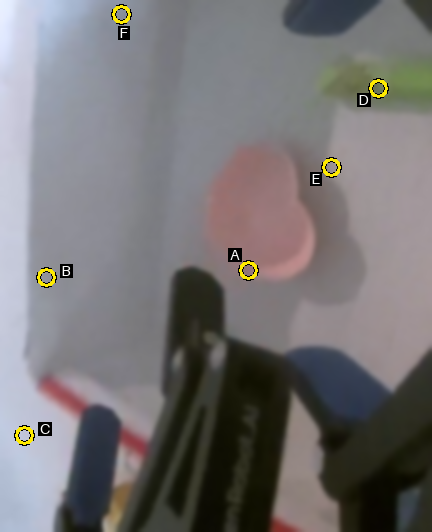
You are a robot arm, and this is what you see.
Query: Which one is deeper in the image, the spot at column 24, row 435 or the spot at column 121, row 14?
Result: The spot at column 24, row 435, I'd say.
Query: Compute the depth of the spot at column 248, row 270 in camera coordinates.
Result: I'd say 32.9 centimetres.
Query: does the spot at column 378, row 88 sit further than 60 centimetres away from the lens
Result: No
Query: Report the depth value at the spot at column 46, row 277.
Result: Depth: 31.5 centimetres.
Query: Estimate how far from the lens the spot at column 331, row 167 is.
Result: Maybe 30.5 centimetres.
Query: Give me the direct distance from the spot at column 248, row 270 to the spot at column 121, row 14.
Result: Somewhere around 16.2 centimetres.
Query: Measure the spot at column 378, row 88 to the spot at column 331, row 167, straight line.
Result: Estimated: 5.5 centimetres.
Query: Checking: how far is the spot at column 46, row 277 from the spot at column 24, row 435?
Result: Estimated: 32.5 centimetres.
